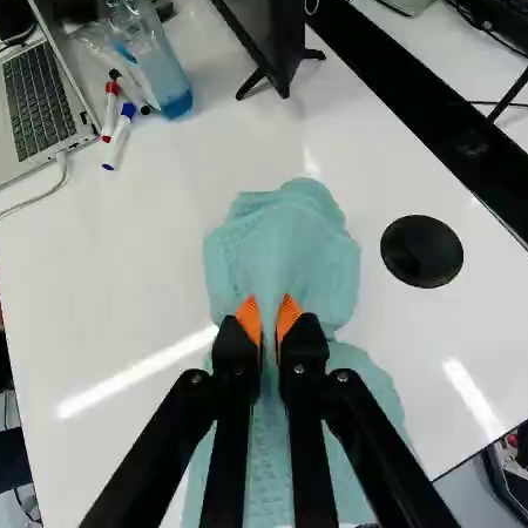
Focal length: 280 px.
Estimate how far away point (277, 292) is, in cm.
17.7
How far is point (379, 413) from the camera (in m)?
0.107
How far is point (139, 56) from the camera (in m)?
0.342
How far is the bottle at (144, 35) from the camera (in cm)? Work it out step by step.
Real span ≈ 6.6 cm
Endpoints: (114, 49), (162, 27)
Apparent span = sqrt((162 - 114)^2 + (49 - 27)^2) = 53 px
Distance from the camera = focal length * real span / apparent span = 280 * 6.6 / 53 = 34.9 cm
